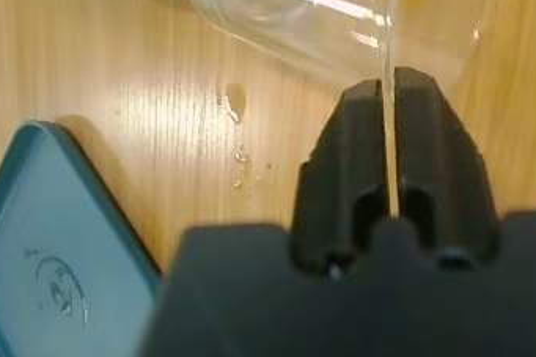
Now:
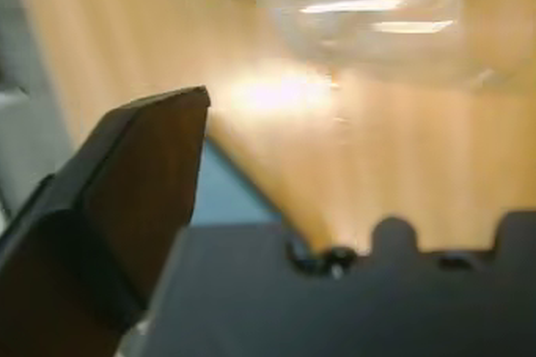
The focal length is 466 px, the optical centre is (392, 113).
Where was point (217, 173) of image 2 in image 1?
[73, 188]
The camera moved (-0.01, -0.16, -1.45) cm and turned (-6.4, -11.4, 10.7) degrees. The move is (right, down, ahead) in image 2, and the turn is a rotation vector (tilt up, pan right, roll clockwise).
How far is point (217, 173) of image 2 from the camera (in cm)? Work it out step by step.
Match in image 1: (73, 188)
Lens distortion: small
Without the rotation = (73, 188) rotated by (6.4, 11.4, -10.7) degrees = (210, 174)
Shift in x = 210 - 217 = -7 px, too small to triangulate
Estimated depth ≈ 35.2 cm
